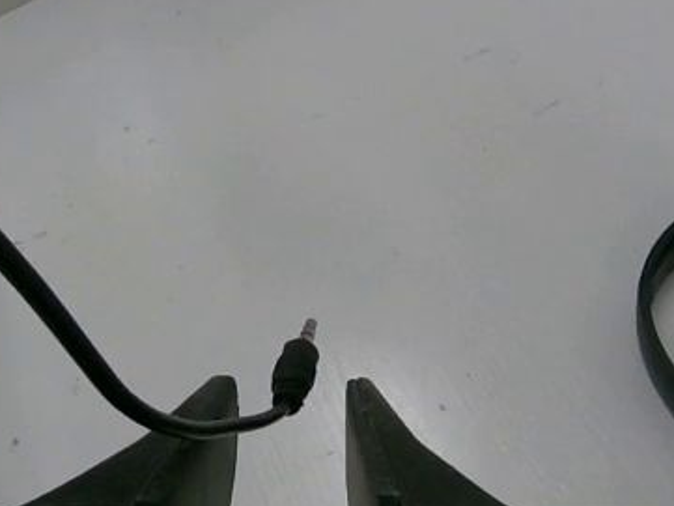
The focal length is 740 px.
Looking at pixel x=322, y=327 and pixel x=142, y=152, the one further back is pixel x=142, y=152.
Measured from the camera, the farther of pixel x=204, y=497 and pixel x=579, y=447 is pixel x=579, y=447.
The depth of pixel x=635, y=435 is 294mm.
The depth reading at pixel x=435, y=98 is 436mm.
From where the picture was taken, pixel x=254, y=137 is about 451mm away.
